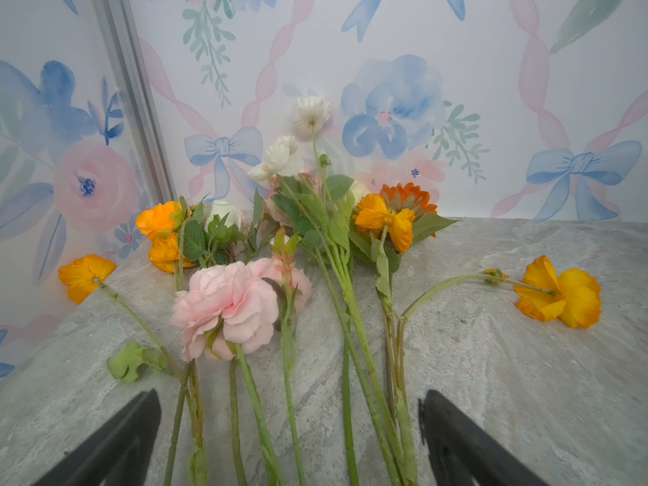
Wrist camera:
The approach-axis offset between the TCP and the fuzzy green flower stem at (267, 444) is 1.4 in.
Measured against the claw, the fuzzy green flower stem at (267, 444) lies left.
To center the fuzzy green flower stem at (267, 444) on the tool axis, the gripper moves 0.5 in left and 3.2 in down.
